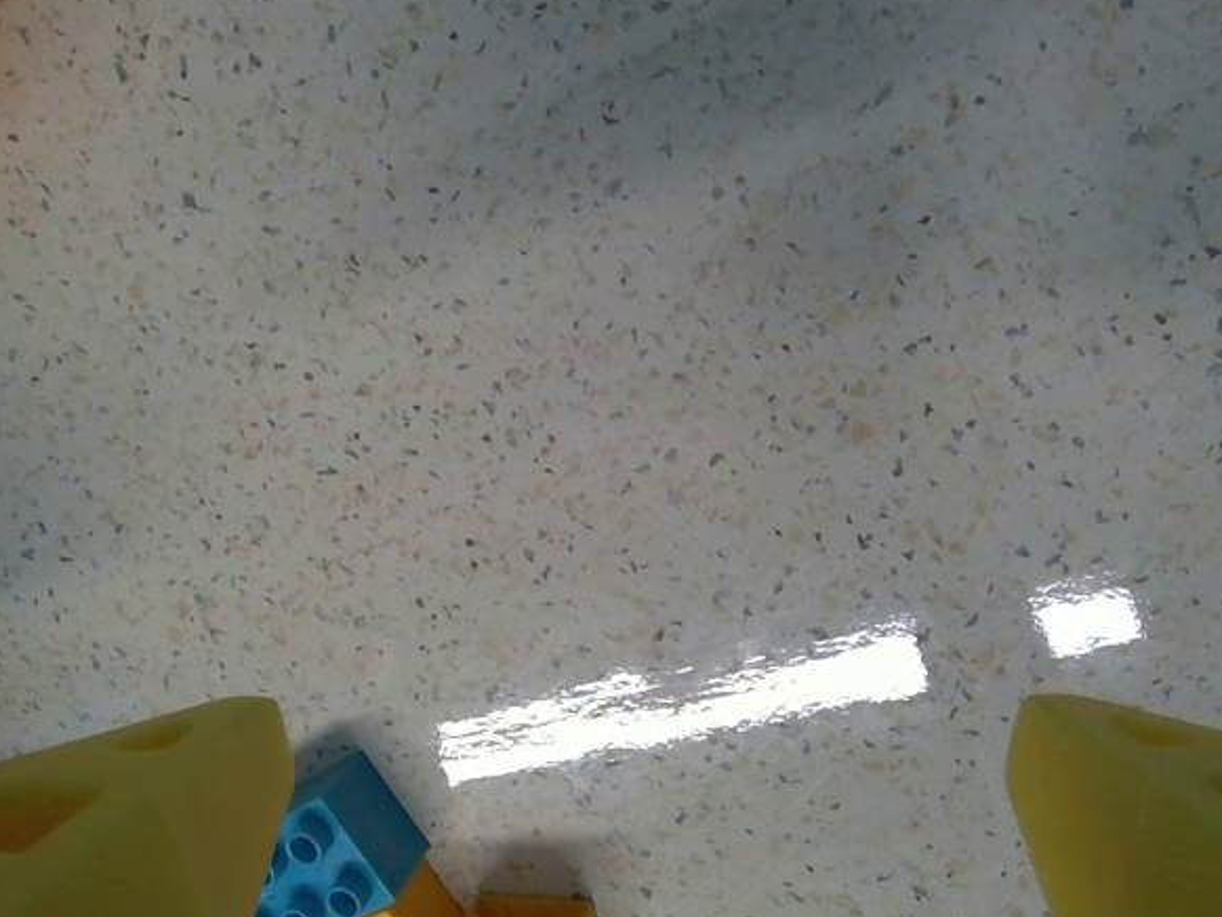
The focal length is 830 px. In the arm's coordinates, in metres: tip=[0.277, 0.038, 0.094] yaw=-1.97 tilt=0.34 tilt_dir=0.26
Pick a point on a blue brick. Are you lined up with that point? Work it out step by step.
Blue brick: pixel (329, 865)
Going straight down, the gripper lands at: (727, 518)
Error right in the picture ~ -0.093 m
Error up in the picture ~ -0.087 m
Picture right, in the arm's axes = (cos(yaw), sin(yaw)) = (cos(-1.97), sin(-1.97)) = (-0.389, -0.921)
Picture up, in the arm's axes = (-sin(yaw), cos(yaw)) = (0.921, -0.389)
Move = error right * picture right + error up * picture up = -0.093 * (-0.389, -0.921) + (-0.087) * (0.921, -0.389) = (-0.044, 0.119) m
Goal = tip + move = (0.277, 0.038) + (-0.044, 0.119) = (0.233, 0.157) m
Length of the move = sqrt((-0.044)**2 + 0.119**2) = 0.127 m
Lined up (within 0.02 m)? 0.127 >= 0.02, so no
